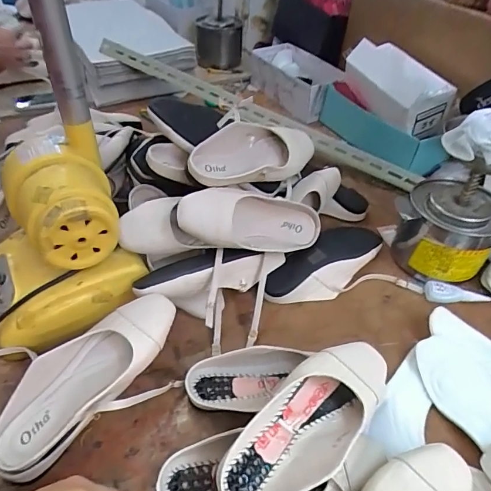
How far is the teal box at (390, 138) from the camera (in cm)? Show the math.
Edge pixels: (323, 102), (445, 160)
True size ≈ 29.8 cm
Size in pixels = √((445 - 323)² + (160 - 102)²) = 135 px
Focal length ≈ 400 px
Distance = focal length × true size / size in pixels = 400 × 29.8 / 135 = 88.3 cm
